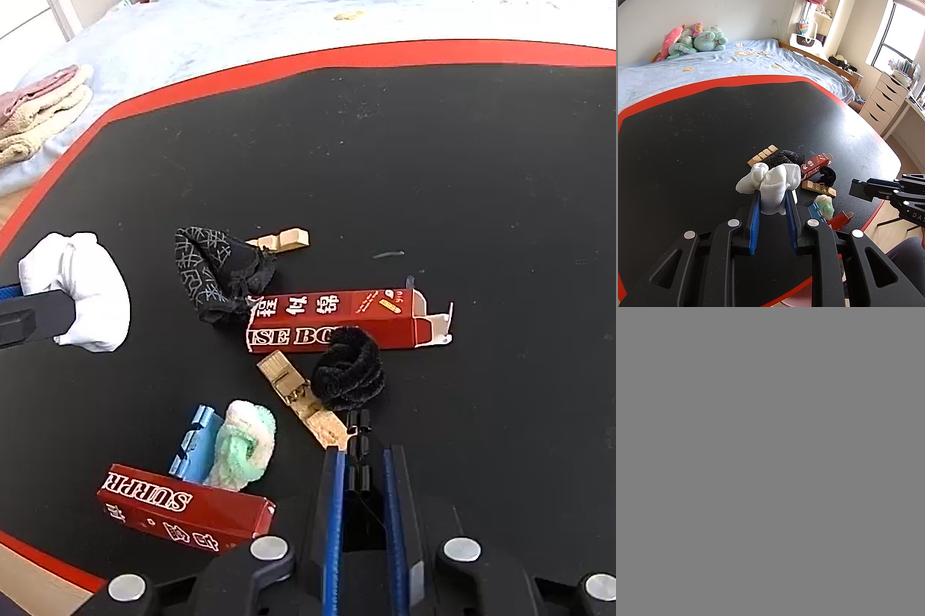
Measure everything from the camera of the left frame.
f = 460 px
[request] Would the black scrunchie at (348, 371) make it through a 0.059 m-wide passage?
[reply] Yes
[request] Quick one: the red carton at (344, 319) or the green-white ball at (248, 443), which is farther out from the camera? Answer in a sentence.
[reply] Of the green-white ball at (248, 443) and the red carton at (344, 319), the one farther from the camera is the red carton.
